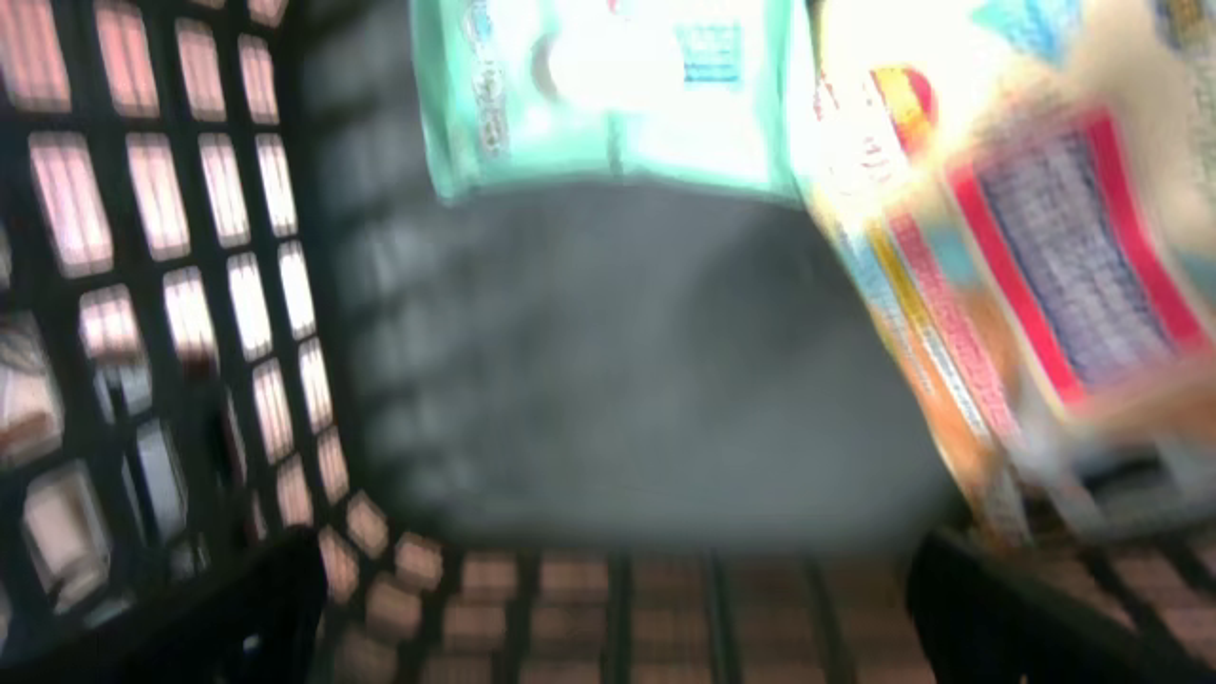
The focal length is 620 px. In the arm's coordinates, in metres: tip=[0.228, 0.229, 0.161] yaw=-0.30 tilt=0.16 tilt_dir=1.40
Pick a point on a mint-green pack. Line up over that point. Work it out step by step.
Mint-green pack: pixel (608, 95)
Spot straight below the gripper: (618, 321)
Gap right in the picture ~ -0.003 m
Gap up in the picture ~ 0.077 m
Picture right, in the arm's axes = (cos(yaw), sin(yaw)) = (cos(-0.30), sin(-0.30)) = (0.955, -0.296)
Picture up, in the arm's axes = (-sin(yaw), cos(yaw)) = (0.296, 0.955)
Move = gap right * picture right + gap up * picture up = -0.003 * (0.955, -0.296) + 0.077 * (0.296, 0.955) = (0.020, 0.074) m
New position = tip + move = (0.228, 0.229) + (0.020, 0.074) = (0.248, 0.303) m
Length of the move = sqrt(0.020**2 + 0.074**2) = 0.077 m
Already lined up (within 0.02 m)? 0.077 >= 0.02, so no
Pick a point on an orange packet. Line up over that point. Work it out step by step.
Orange packet: pixel (1064, 247)
Spot straight below the gripper: (618, 321)
Gap right in the picture ~ 0.138 m
Gap up in the picture ~ 0.034 m
Picture right, in the arm's axes = (cos(yaw), sin(yaw)) = (cos(-0.30), sin(-0.30)) = (0.955, -0.296)
Picture up, in the arm's axes = (-sin(yaw), cos(yaw)) = (0.296, 0.955)
Move = gap right * picture right + gap up * picture up = 0.138 * (0.955, -0.296) + 0.034 * (0.296, 0.955) = (0.142, -0.008) m
New position = tip + move = (0.228, 0.229) + (0.142, -0.008) = (0.370, 0.221) m
Length of the move = sqrt(0.142**2 + (-0.008)**2) = 0.142 m
Already lined up (within 0.02 m)? 0.142 >= 0.02, so no
